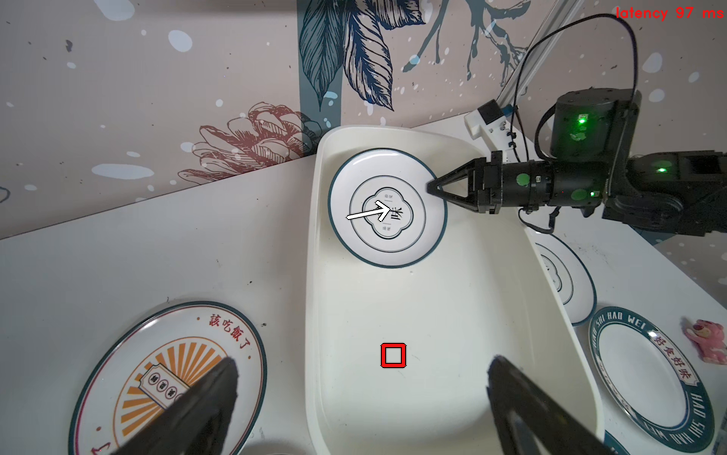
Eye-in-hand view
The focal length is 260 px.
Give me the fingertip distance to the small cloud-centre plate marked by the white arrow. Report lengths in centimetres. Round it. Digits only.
34

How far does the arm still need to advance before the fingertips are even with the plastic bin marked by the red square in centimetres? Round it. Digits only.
17

